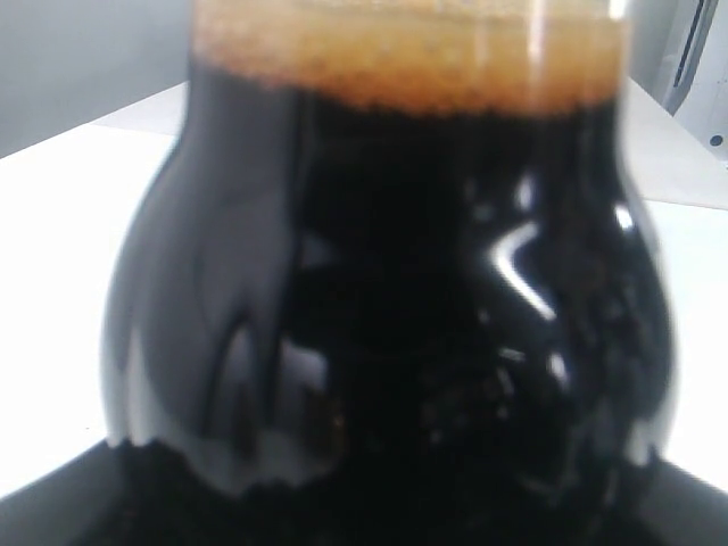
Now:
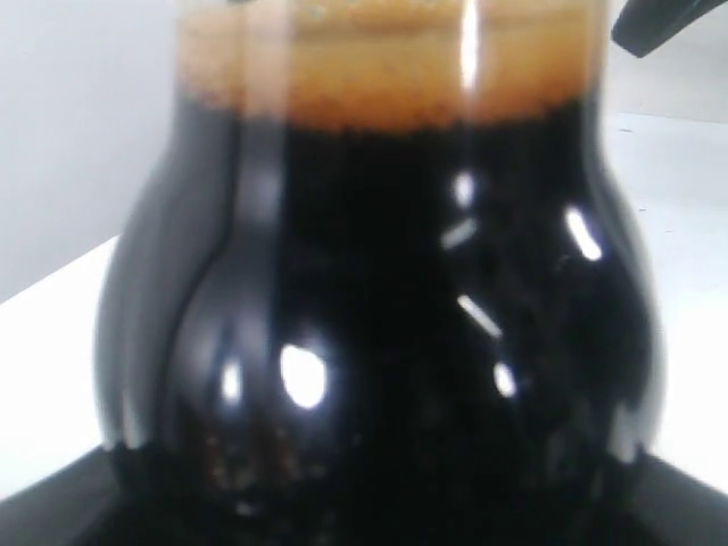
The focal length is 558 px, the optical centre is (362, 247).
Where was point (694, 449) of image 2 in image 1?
out of view
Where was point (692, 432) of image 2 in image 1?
out of view
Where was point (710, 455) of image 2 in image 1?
out of view
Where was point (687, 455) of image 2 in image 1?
out of view
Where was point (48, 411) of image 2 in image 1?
out of view
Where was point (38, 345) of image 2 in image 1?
out of view
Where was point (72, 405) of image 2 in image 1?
out of view
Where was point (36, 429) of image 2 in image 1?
out of view
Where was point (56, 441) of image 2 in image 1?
out of view
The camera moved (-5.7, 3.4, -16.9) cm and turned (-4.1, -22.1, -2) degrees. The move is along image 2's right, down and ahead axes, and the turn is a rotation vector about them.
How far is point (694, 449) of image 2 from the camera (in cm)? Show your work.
Same point in image 1: out of view, so can't triangulate
Depth by eye ≈ 27.6 cm
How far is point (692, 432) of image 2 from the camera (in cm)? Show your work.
Same point in image 1: out of view, so can't triangulate
Depth by eye ≈ 28.3 cm
